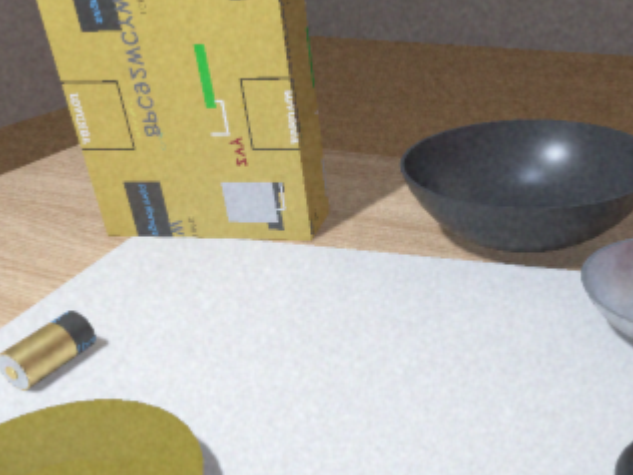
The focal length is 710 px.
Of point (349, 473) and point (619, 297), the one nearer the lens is point (349, 473).
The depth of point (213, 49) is 52.4 centimeters.
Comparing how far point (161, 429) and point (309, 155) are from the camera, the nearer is point (161, 429).
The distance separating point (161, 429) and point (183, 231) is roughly 26.5 centimeters.
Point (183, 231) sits 60.0 centimeters from the camera.
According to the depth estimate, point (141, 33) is 53.4 centimeters from the camera.
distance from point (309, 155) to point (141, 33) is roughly 14.5 centimeters
